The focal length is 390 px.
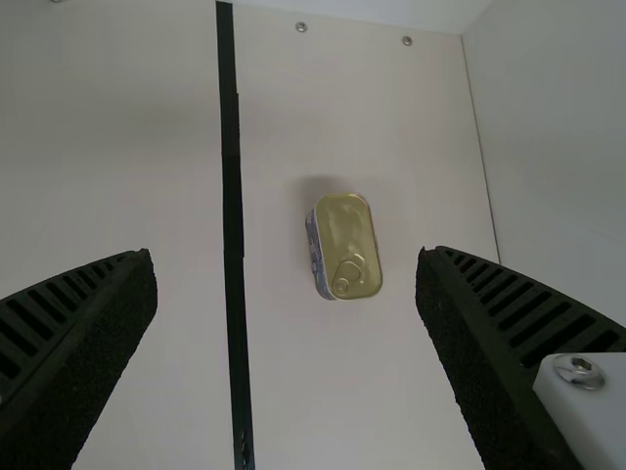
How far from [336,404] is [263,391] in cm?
7.3

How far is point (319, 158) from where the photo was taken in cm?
42.1

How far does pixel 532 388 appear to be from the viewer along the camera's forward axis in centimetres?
6.4

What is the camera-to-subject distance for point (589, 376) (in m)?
0.060

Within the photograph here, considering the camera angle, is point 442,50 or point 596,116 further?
point 442,50

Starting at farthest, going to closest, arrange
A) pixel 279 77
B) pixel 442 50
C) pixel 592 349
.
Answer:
pixel 442 50 → pixel 279 77 → pixel 592 349

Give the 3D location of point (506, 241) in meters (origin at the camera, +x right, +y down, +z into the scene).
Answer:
(0.229, 0.008, 0.455)

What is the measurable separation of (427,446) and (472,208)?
269 millimetres

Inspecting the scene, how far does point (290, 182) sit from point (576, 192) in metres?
0.281

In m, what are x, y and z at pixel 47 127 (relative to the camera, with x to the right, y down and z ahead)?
(-0.248, -0.099, 0.354)

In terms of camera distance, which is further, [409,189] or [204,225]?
[409,189]

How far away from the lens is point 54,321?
0.079 m

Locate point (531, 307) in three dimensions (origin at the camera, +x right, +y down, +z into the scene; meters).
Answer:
(0.047, 0.016, 0.082)

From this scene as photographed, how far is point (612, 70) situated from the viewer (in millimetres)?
331

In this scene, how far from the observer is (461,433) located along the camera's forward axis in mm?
398

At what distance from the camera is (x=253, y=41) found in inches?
16.93

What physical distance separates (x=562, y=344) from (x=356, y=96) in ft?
1.377

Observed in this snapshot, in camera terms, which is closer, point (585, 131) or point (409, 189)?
point (585, 131)

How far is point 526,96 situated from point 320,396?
0.386 metres

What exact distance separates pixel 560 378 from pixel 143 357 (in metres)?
0.343

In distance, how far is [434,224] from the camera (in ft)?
1.455

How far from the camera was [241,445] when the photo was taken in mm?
340

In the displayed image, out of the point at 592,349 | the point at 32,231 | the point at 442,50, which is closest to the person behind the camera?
the point at 592,349
